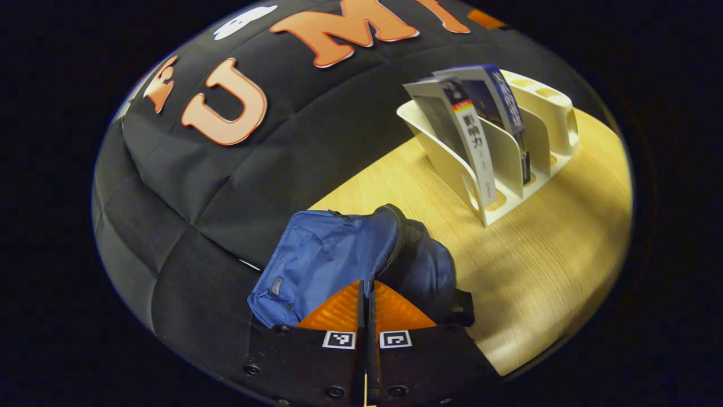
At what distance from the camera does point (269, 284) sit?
0.343 metres

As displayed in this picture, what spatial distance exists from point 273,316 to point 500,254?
44.4cm

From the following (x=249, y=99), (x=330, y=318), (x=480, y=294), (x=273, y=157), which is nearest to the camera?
(x=330, y=318)

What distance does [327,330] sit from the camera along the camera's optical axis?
0.074 meters

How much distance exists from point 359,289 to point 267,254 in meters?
0.787

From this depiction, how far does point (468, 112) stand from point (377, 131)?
0.423 m

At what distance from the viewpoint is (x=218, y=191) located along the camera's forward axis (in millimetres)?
554

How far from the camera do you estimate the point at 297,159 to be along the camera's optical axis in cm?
57.7

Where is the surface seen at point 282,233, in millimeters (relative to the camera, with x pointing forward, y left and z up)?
(764, 361, -119)

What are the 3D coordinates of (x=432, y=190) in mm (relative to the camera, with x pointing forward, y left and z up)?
(422, -178, 55)

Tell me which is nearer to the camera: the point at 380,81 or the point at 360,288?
the point at 360,288

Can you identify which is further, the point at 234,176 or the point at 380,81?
the point at 234,176

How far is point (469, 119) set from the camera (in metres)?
0.169

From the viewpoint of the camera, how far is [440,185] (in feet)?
1.370

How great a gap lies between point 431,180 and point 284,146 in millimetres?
471

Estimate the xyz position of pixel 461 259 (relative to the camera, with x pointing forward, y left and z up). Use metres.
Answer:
(0.269, -0.175, -0.097)

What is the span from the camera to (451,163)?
0.816 ft

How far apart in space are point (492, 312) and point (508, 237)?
0.146 meters

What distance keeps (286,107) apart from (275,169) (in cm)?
25.5

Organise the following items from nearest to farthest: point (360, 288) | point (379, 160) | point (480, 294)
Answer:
1. point (360, 288)
2. point (480, 294)
3. point (379, 160)

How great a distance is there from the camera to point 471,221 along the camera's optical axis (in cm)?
30.3

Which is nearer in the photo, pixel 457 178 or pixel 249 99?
pixel 457 178

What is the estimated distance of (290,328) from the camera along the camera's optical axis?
0.067m
